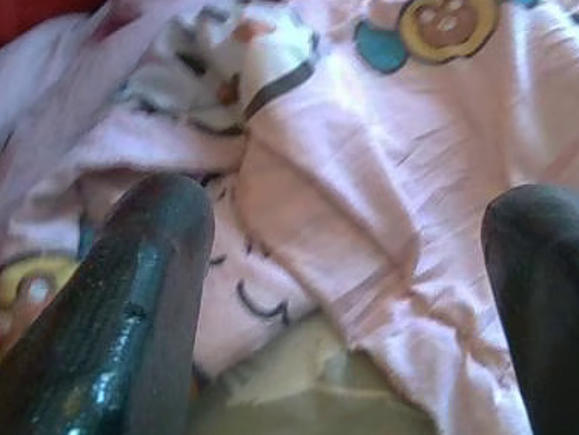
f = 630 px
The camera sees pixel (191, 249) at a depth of 8.9 cm.
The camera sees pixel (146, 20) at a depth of 44.2 cm.
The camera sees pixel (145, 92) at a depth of 41.4 cm.
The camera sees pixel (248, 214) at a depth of 38.3 cm.
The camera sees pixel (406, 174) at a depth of 40.9 cm.
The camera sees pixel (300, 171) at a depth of 37.7 cm.
